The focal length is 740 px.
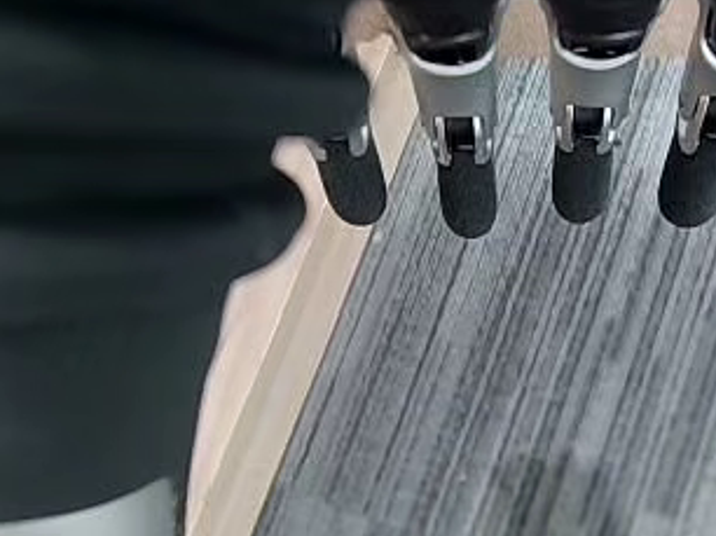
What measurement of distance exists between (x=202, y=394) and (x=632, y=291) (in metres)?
0.491

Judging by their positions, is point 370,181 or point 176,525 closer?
point 176,525

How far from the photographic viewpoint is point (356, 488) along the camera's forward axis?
0.527 meters

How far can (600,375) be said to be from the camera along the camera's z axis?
49.6 cm

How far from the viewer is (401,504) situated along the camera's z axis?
51.1 cm

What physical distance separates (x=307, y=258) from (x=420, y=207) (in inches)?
4.33

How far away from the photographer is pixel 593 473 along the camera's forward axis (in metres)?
0.472

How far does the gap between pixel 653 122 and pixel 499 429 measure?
25.6 cm

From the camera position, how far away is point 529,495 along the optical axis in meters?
0.481

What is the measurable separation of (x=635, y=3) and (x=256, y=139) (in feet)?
0.225

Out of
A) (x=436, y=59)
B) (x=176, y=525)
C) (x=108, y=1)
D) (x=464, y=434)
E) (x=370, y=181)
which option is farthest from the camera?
(x=464, y=434)

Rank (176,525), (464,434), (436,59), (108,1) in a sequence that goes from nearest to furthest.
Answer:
(108,1) < (176,525) < (436,59) < (464,434)

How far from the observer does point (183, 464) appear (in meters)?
0.065

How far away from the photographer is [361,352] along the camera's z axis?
22.32 inches

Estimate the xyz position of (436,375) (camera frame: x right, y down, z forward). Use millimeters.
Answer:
(57, 78, 538)

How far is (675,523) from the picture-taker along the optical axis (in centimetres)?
44.3

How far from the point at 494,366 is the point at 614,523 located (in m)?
0.138

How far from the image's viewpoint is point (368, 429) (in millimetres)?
541

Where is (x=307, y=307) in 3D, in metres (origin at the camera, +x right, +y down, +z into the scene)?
(-0.037, 0.029, 0.550)

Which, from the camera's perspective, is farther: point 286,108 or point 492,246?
point 492,246

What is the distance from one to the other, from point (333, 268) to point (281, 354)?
79mm

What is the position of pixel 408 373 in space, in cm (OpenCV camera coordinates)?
(3.7, 7.8, 54.7)
